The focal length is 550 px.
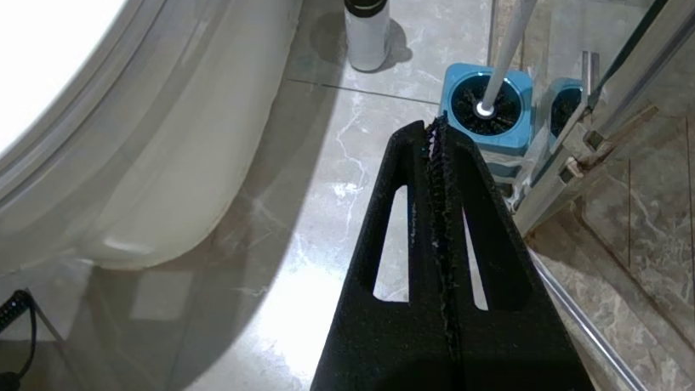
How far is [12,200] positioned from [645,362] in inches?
23.52

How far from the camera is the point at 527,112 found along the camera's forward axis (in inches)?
22.41

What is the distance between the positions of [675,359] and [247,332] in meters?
0.485

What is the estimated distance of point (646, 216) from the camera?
664 mm

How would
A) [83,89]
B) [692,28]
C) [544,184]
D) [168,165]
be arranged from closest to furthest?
[692,28] → [83,89] → [544,184] → [168,165]

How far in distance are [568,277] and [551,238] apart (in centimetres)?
4.8

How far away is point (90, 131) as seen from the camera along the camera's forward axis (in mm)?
346

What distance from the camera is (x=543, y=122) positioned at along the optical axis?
0.528 metres

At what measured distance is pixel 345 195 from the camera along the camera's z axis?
28.84 inches

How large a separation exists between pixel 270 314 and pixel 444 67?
423 millimetres

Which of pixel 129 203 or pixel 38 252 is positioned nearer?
pixel 38 252

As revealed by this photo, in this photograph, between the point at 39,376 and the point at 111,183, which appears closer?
the point at 111,183

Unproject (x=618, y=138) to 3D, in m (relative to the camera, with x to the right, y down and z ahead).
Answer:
(0.193, -0.041, 0.383)

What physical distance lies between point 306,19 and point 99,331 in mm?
514

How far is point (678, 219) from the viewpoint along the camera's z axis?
65.9cm

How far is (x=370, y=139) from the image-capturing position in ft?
2.487

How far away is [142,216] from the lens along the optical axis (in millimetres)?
593

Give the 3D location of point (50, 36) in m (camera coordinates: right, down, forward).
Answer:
(-0.171, -0.092, 0.320)

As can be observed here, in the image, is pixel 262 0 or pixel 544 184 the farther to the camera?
pixel 262 0

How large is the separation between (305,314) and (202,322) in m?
0.127

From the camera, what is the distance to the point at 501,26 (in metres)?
0.767

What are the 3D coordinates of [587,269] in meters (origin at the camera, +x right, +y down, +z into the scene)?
(0.275, 0.085, 0.626)

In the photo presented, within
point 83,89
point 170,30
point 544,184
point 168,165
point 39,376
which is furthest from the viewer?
point 39,376
